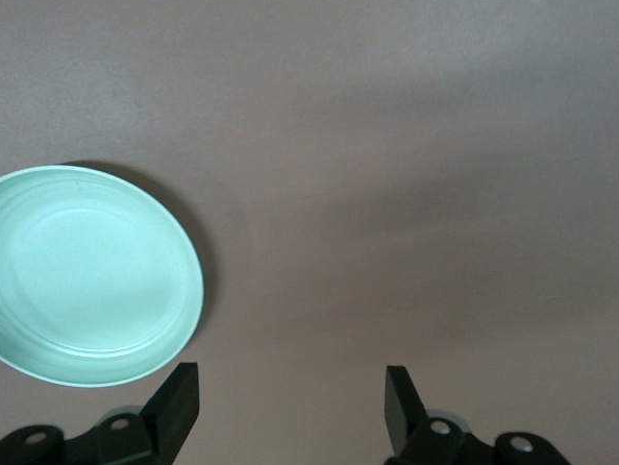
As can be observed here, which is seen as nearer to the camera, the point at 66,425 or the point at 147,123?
the point at 147,123

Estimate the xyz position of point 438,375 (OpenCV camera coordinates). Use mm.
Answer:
(139, 155, 429)

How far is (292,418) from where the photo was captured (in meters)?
0.426

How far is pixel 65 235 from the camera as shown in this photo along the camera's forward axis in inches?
13.40

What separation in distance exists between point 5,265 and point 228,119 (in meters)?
0.225

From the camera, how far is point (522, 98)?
13.75 inches

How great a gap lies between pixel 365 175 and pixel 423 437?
0.895ft

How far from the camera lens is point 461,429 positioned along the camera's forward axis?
10.9 cm

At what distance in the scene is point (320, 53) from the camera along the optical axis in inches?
12.67

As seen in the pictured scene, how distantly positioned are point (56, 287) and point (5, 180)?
100 mm

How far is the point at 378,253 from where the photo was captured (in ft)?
1.243

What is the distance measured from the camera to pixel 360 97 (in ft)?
1.100

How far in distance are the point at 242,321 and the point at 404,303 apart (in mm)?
160

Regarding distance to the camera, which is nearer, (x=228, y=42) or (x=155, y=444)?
(x=155, y=444)

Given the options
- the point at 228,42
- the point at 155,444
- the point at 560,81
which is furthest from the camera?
the point at 560,81

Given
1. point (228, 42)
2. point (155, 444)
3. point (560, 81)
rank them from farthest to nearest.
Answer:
1. point (560, 81)
2. point (228, 42)
3. point (155, 444)

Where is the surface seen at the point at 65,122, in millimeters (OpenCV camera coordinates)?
(-190, -86, 318)

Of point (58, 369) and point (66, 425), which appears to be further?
point (66, 425)

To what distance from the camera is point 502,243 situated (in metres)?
0.390

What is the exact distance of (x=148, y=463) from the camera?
0.086 m

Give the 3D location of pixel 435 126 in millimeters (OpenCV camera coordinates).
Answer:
(109, -92, 349)

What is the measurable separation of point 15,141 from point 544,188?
0.457 m

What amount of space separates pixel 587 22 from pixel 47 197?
468 millimetres
